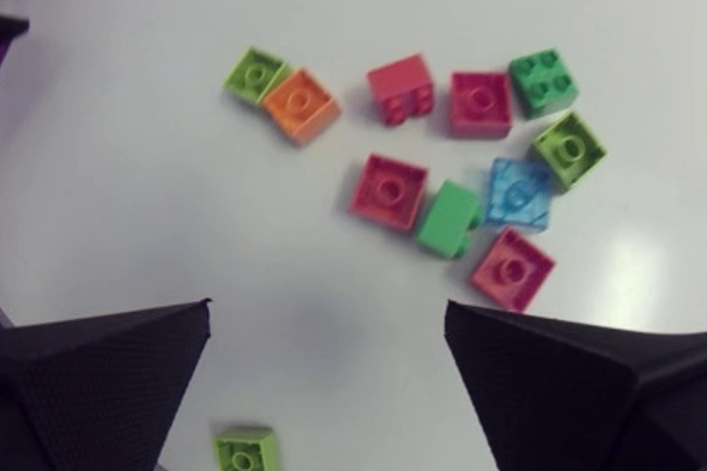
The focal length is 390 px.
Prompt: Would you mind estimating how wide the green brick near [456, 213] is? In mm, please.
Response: 21 millimetres

